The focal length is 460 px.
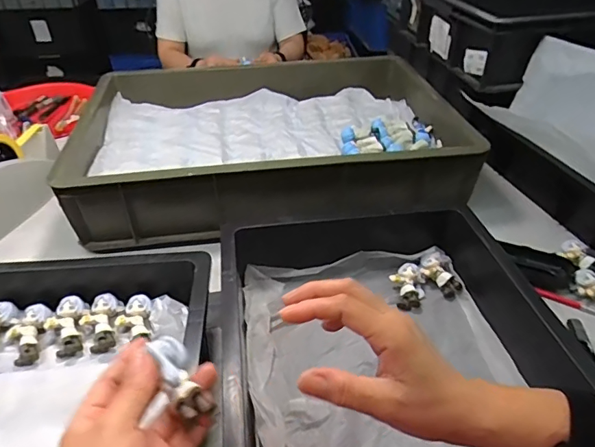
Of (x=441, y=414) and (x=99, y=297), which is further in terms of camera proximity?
(x=99, y=297)

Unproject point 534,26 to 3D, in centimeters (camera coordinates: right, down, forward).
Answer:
(33.2, -27.7, 64.2)

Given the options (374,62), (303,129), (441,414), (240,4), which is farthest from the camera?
(240,4)

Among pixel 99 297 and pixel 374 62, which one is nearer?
pixel 99 297

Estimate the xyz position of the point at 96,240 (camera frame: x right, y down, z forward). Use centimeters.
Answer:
(-27.0, 2.3, 61.5)

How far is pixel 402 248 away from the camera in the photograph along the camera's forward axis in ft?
2.051

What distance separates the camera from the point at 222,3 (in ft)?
3.773

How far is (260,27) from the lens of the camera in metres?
1.175

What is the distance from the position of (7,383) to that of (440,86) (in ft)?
2.868

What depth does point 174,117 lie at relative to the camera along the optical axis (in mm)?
807

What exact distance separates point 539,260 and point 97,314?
0.522 metres

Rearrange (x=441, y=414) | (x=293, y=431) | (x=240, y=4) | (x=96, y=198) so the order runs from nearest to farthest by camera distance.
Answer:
(x=441, y=414) → (x=293, y=431) → (x=96, y=198) → (x=240, y=4)

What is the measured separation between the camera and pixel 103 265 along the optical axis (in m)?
0.522

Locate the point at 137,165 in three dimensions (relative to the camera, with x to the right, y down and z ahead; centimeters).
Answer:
(-23.6, -8.5, 67.3)

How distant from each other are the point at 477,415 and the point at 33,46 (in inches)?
86.94

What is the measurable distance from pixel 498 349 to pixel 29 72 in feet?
7.050

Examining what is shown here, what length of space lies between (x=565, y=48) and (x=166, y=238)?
23.55 inches

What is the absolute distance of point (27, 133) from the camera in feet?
2.315

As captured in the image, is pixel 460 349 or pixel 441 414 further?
pixel 460 349

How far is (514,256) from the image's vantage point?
58.9cm

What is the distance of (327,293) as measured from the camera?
1.041 feet

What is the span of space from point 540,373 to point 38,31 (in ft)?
7.015

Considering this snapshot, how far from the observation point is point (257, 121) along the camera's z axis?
0.803 meters
